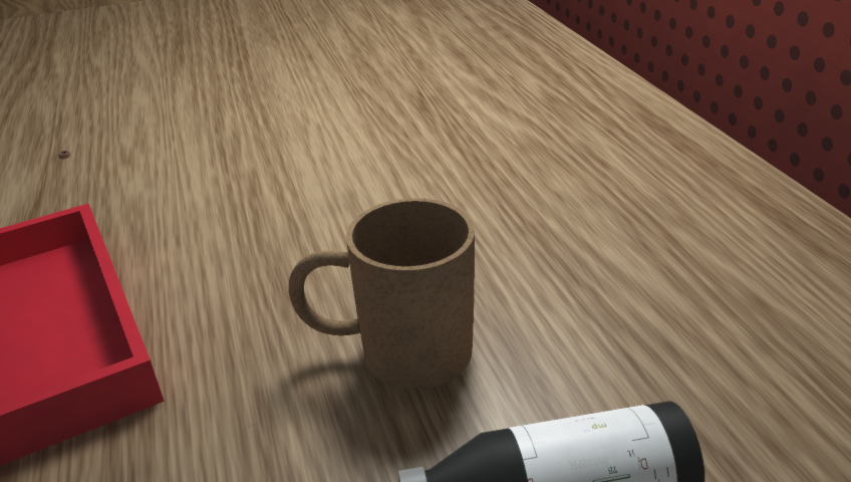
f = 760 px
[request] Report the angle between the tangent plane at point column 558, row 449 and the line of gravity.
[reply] 78 degrees
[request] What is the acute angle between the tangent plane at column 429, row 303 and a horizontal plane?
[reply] 89 degrees
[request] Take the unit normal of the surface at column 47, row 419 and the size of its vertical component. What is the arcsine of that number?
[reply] 0 degrees
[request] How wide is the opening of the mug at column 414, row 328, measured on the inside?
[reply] 72 mm
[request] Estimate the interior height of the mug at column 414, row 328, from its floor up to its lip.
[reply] 91 mm
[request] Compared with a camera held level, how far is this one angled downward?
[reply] 35 degrees
